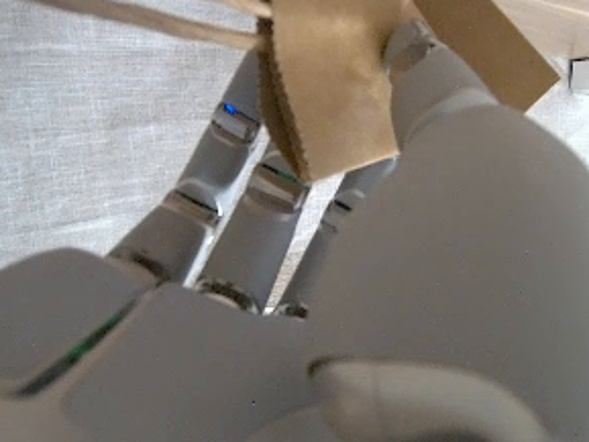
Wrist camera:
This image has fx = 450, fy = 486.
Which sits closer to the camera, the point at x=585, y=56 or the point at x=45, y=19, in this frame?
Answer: The point at x=45, y=19 is closer to the camera.
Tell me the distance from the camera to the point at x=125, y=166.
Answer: I'd estimate 410 mm.
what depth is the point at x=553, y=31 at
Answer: About 469 mm.
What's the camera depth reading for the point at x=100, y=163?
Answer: I'd say 402 mm.
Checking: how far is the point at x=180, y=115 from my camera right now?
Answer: 421 mm.
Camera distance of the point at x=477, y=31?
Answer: Roughly 139 mm from the viewpoint.
